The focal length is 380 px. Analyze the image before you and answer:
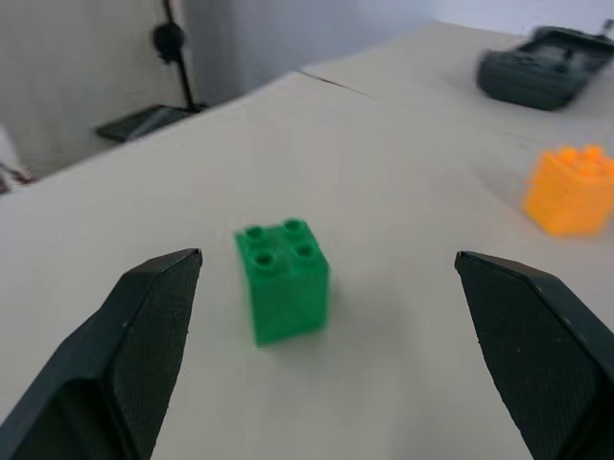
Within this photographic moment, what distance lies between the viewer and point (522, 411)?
7.2cm

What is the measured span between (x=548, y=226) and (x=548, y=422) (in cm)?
18.0

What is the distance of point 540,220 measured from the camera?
21.9 centimetres

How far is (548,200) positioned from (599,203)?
0.02 metres

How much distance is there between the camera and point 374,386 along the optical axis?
136mm

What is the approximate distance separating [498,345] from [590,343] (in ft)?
0.08

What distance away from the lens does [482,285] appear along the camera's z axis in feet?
0.29

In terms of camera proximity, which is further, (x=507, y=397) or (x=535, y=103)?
(x=535, y=103)

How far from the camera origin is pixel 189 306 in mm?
91

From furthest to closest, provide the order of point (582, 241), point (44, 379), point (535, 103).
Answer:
point (535, 103) > point (582, 241) > point (44, 379)

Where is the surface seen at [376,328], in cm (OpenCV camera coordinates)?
(2.9, 4.0, 15.7)

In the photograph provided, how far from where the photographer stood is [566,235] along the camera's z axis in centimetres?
20.4

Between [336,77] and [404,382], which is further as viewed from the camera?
[336,77]

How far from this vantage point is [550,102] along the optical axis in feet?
1.18

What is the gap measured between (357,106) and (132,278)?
0.31 metres

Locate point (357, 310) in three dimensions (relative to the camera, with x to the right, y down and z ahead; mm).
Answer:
(22, 34, 164)

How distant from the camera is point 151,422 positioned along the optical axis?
0.225 ft

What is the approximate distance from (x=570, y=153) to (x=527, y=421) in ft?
0.64

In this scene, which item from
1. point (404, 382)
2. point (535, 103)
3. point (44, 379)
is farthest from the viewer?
point (535, 103)

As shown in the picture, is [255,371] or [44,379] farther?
[255,371]

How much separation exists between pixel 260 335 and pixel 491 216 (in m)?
0.15

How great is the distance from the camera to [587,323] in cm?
6.3

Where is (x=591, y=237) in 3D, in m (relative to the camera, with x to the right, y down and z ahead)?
(0.154, 0.003, 0.203)
